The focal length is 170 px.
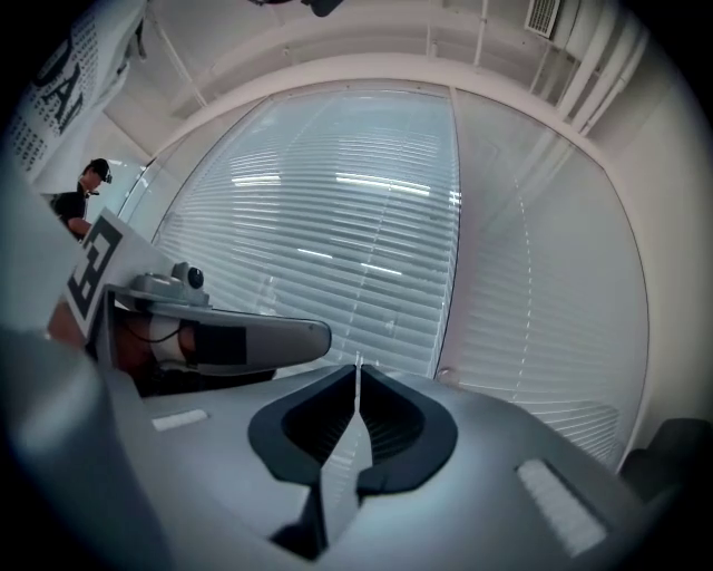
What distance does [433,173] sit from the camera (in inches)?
13.91

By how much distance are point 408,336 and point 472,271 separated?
6.68 inches

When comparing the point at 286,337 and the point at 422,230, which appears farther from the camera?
the point at 422,230

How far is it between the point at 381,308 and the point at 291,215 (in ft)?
0.96

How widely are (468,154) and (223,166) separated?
0.87 m

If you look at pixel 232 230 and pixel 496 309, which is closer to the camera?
pixel 496 309

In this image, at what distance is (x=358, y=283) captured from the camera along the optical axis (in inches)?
12.16

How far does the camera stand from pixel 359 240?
1.088ft

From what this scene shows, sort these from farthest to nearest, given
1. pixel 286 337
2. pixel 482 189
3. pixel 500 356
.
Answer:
1. pixel 482 189
2. pixel 500 356
3. pixel 286 337

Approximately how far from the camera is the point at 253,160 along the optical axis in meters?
0.46

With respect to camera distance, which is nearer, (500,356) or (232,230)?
(500,356)

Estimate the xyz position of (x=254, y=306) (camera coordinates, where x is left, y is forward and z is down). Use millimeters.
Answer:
(215, 317, 50)

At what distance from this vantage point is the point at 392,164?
0.38 meters

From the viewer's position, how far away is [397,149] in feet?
1.28

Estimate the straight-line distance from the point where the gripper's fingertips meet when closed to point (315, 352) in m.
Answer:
0.02

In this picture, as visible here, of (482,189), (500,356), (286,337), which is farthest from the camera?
(482,189)

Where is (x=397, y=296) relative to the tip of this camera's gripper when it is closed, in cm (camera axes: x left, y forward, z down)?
(-7.7, 18.9, -2.8)

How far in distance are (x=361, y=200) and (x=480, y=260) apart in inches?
11.04

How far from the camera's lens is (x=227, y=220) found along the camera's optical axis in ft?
1.29

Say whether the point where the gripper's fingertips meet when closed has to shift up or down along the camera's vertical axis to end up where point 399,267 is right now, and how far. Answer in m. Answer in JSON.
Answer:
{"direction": "up", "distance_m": 0.082}

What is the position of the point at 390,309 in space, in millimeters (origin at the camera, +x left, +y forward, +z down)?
(-57, 290, 48)

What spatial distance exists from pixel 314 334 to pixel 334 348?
7.25 inches

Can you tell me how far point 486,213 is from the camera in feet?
1.01

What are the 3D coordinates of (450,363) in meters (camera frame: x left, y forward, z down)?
(-0.152, 0.240, 0.133)

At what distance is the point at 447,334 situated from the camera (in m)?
0.25

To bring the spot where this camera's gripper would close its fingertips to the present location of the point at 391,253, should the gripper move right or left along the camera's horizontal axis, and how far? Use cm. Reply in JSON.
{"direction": "right", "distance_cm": 7.2}

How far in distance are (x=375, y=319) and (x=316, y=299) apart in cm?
11.5
